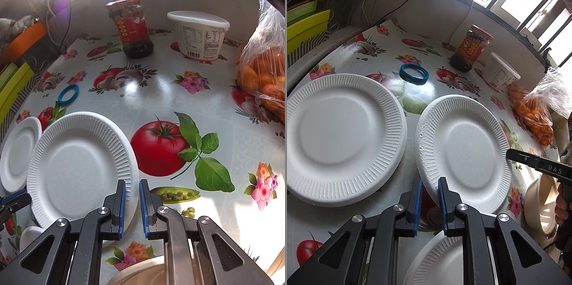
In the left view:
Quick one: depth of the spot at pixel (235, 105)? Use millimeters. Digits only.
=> 156
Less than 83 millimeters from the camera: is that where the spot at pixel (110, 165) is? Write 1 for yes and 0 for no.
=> 0
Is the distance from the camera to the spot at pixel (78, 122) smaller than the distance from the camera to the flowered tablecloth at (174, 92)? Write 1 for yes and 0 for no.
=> 1
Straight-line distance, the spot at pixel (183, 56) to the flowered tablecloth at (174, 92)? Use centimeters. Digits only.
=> 11.4
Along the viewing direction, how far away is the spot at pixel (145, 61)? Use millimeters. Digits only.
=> 234
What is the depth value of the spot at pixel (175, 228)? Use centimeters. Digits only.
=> 6.1
